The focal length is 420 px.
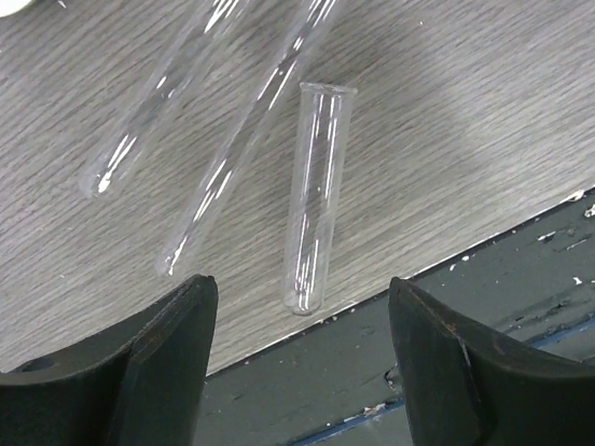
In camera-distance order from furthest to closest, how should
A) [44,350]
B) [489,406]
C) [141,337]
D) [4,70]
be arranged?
[44,350] > [4,70] > [141,337] > [489,406]

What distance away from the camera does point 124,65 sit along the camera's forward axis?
0.176 meters

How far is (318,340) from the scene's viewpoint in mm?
209

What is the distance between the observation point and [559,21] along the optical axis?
158 millimetres

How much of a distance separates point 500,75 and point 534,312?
0.110m

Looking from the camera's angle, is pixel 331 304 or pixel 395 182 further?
pixel 331 304

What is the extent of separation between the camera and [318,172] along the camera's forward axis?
7.20 inches

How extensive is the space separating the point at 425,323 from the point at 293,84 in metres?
0.111

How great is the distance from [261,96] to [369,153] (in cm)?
5.0

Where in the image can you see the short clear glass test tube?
(313, 192)

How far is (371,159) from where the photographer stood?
0.180 m

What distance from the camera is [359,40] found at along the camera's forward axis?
166 millimetres

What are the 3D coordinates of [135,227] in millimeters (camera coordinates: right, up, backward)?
(-75, -2, -198)

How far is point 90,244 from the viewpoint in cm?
20.2

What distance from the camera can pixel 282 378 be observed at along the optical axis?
21.7cm

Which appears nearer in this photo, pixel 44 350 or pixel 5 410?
pixel 5 410

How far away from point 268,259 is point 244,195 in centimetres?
3.2

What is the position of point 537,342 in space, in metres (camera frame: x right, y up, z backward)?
(0.117, -0.058, -0.199)
